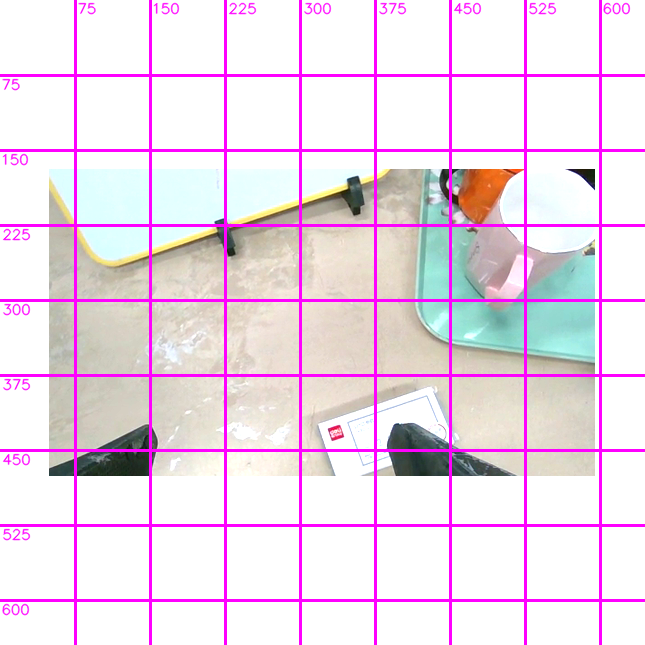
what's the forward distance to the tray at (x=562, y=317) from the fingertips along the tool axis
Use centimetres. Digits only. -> 23.1
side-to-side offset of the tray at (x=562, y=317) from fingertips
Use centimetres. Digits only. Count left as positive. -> -28.4
